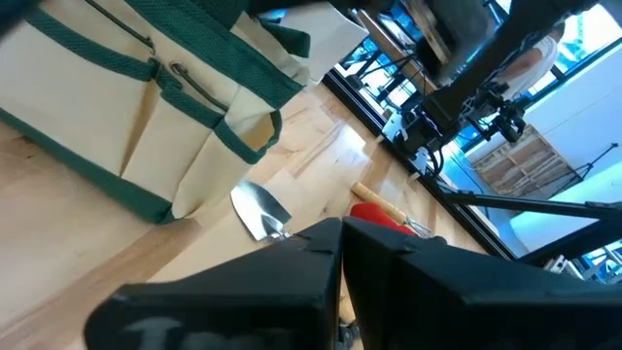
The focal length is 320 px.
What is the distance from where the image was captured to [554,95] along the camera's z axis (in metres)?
3.989

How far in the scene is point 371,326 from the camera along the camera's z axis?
75 mm

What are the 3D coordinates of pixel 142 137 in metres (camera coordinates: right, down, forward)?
(-0.106, -0.025, 0.195)

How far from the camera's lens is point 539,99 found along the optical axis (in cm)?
408.5

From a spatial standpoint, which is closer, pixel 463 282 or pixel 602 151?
pixel 463 282

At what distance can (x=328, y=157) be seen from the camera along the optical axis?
47.6cm

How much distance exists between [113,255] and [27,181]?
0.233 ft

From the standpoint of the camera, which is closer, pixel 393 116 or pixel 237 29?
pixel 237 29

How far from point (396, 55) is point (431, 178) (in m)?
1.299

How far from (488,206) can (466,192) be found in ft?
0.165

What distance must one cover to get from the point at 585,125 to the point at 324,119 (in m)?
4.826

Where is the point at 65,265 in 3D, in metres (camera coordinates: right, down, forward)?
(-0.148, 0.053, 0.186)

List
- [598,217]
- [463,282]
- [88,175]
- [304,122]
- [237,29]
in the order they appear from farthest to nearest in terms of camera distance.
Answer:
[598,217] > [304,122] > [88,175] > [237,29] > [463,282]

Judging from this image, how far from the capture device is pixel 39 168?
209 mm

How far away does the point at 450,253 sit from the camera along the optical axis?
63mm

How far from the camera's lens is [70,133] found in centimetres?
19.6

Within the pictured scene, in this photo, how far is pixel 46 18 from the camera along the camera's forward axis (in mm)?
162

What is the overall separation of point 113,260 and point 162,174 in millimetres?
64

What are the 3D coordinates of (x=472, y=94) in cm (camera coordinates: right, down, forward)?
(28.1, -14.6, 54.9)

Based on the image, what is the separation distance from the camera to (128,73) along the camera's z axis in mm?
175

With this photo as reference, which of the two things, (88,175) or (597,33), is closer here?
(88,175)

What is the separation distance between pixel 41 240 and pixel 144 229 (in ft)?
0.191

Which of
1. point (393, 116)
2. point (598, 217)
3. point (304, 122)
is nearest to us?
point (304, 122)
